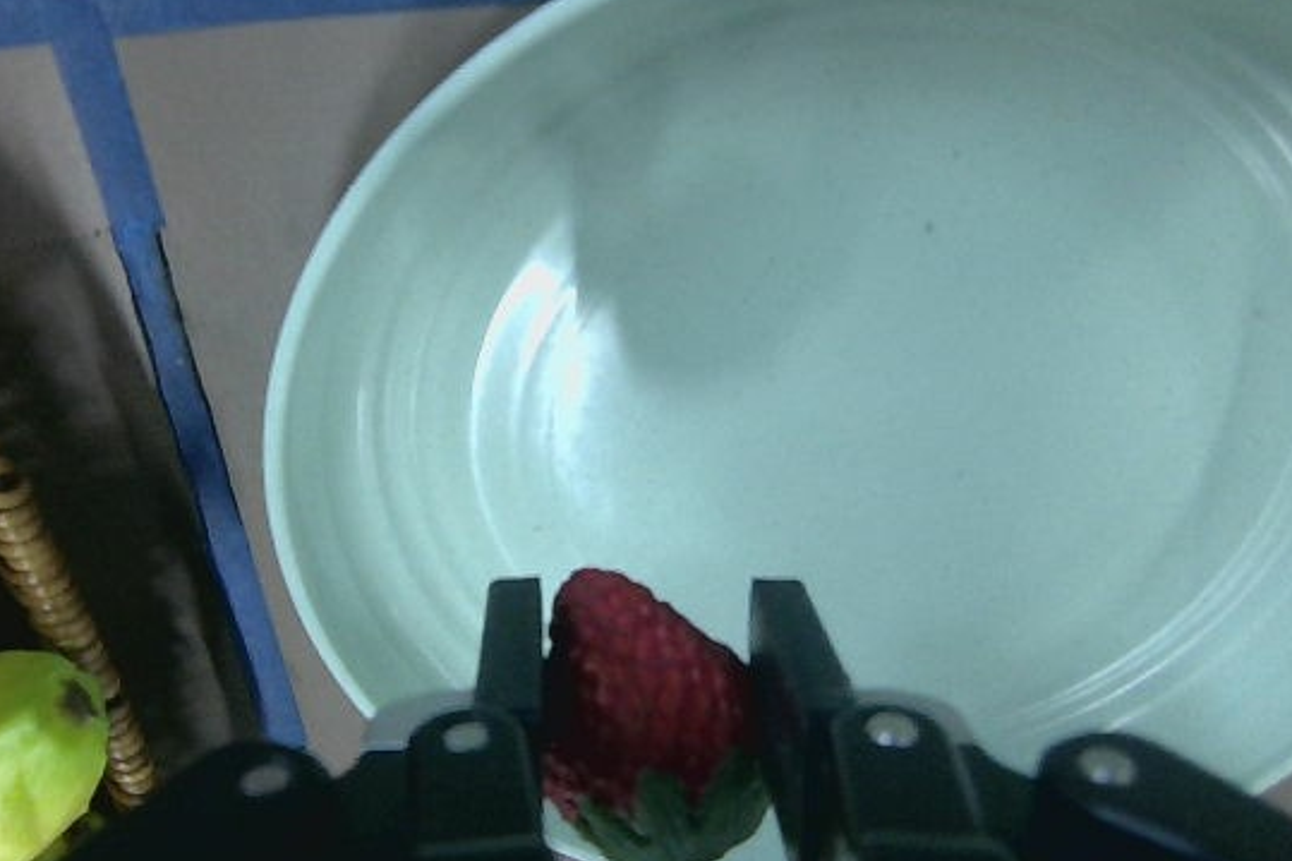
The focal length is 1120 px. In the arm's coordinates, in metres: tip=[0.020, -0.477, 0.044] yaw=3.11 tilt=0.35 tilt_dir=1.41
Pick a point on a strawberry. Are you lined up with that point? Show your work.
Strawberry: at (650, 766)
Going straight down, the gripper lands at: (651, 640)
Error right in the image ≈ 0.000 m
Error up in the image ≈ 0.004 m
Image right, in the arm's axes = (cos(yaw), sin(yaw)) = (cos(3.11), sin(3.11)) = (-1.000, 0.032)
Image up, in the arm's axes = (-sin(yaw), cos(yaw)) = (-0.032, -1.000)
Move = error right × image right + error up × image up = 0.000 × (-1.000, 0.032) + 0.004 × (-0.032, -1.000) = (0.000, -0.004) m
New position = tip + move = (0.020, -0.477) + (0.000, -0.004) = (0.020, -0.481) m
Distance to move = √(0.000² + (-0.004)²) = 0.004 m
Lined up (within 0.02 m)? 0.004 < 0.02, so yes
